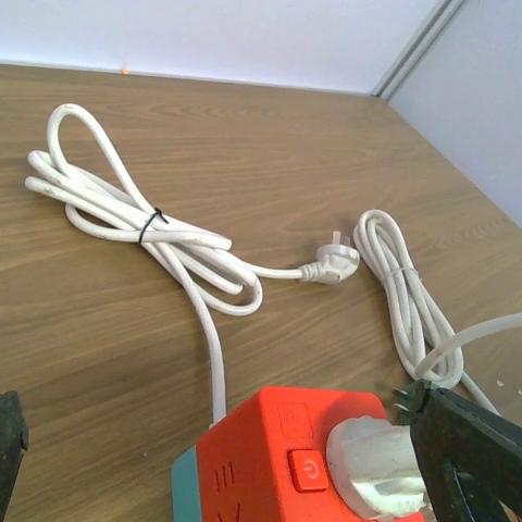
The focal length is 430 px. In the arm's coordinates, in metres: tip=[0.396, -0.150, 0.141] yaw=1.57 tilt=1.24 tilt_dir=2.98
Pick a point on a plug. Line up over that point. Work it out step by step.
Plug: at (337, 263)
Going straight down, the gripper lands: below the picture
Error right in the picture ≈ 0.149 m
Error up in the picture ≈ 0.193 m
Picture right, in the arm's axes = (cos(yaw), sin(yaw)) = (cos(1.57), sin(1.57)) = (0.001, 1.000)
Picture up, in the arm's axes = (-sin(yaw), cos(yaw)) = (-1.000, 0.001)
Move = error right × picture right + error up × picture up = 0.149 × (0.001, 1.000) + 0.193 × (-1.000, 0.001) = (-0.193, 0.149) m
Target = tip + move = (0.396, -0.150) + (-0.193, 0.149) = (0.203, -0.001) m
Length of the move = √((-0.193)² + 0.149²) = 0.244 m
Lined up to begin with (within 0.02 m)? 0.244 ≥ 0.02, so no
